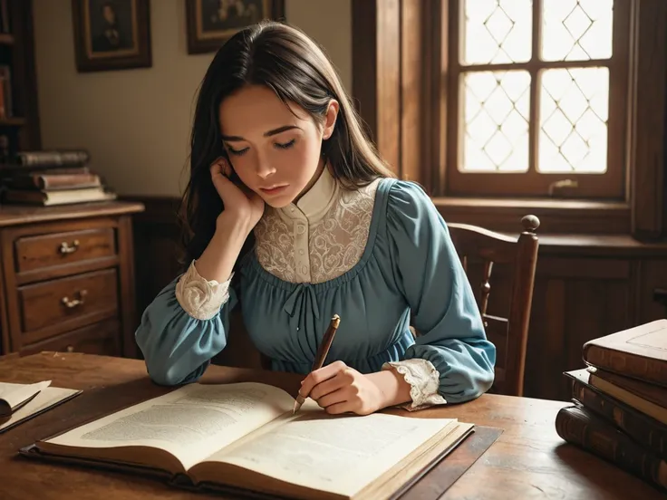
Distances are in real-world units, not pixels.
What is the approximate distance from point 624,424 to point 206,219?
0.94 m

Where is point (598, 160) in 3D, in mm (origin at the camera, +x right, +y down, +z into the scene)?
(881, -297, 2543)

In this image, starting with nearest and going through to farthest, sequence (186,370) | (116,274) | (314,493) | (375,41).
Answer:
(314,493) → (186,370) → (375,41) → (116,274)

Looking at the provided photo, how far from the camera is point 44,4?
313cm

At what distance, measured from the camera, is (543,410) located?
1153 millimetres

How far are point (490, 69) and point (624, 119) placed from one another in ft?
1.56

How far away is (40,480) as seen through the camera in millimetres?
940

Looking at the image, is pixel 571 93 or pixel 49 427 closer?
pixel 49 427

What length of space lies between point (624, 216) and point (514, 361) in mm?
1000

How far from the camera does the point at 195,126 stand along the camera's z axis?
146 centimetres

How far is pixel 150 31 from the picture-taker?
2.90 m

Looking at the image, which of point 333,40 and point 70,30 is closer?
point 333,40

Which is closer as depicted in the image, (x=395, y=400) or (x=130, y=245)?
(x=395, y=400)

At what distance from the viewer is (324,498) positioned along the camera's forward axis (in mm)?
815

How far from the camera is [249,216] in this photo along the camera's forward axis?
147cm

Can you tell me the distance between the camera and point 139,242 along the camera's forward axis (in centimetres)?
310

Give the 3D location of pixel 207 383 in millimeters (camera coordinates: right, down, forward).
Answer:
(-221, 235, 1347)

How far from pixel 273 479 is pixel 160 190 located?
2288mm

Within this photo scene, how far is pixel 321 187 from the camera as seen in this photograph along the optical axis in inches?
59.9

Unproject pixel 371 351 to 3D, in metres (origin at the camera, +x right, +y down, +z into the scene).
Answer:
(0.07, 0.20, 1.49)

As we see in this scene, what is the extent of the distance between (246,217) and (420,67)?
4.67 ft

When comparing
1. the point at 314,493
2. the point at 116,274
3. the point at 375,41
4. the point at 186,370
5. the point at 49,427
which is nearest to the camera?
the point at 314,493

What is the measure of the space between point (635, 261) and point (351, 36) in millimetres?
1112
